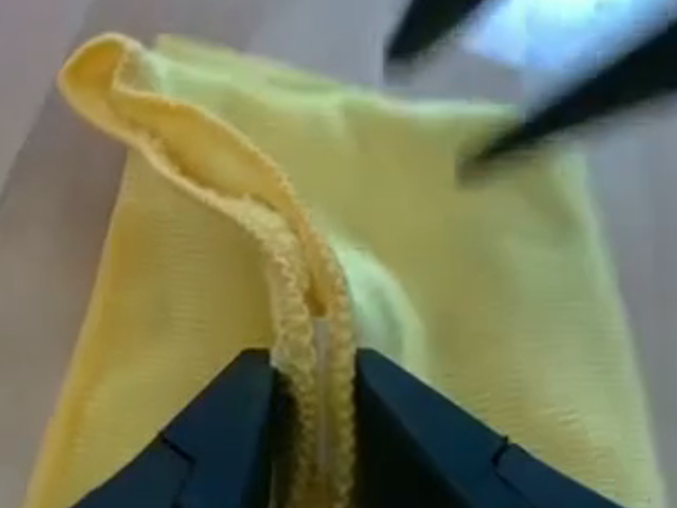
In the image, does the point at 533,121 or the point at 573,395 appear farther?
the point at 573,395

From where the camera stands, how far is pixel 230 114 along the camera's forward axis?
0.19 metres

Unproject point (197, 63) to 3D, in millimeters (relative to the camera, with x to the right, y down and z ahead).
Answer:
(-40, -54, 200)

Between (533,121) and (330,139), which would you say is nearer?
(533,121)

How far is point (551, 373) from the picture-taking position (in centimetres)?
18.4

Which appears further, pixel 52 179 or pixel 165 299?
pixel 52 179

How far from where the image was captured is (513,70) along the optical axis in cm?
25.8

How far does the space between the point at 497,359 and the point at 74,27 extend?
5.88 inches

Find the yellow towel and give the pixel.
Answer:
[422,301]

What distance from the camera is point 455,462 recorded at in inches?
2.83

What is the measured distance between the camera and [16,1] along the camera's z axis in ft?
0.66

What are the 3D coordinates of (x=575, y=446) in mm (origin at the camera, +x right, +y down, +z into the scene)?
(55, 45, 177)

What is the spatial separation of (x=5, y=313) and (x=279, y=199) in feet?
0.26

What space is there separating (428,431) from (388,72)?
17.6 cm

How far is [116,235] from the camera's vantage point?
0.530ft

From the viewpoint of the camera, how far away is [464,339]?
184mm

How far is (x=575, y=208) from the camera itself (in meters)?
0.21

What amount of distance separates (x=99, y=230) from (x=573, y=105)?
0.11 metres
